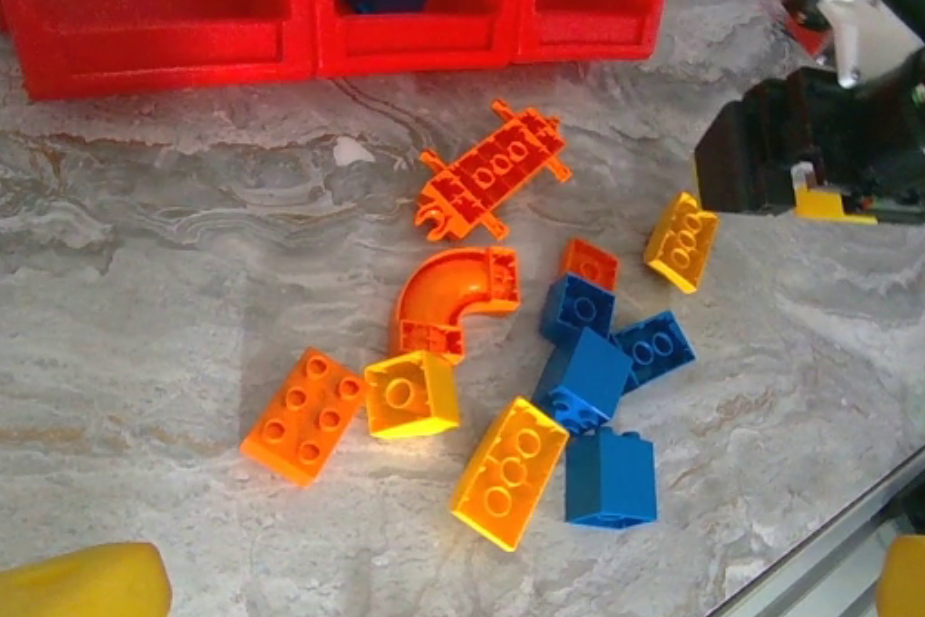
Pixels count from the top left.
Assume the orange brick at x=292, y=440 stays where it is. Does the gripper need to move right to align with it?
no
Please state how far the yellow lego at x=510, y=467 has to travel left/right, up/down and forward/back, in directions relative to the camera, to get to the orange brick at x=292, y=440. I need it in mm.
87 to the left, 20 up, 41 back
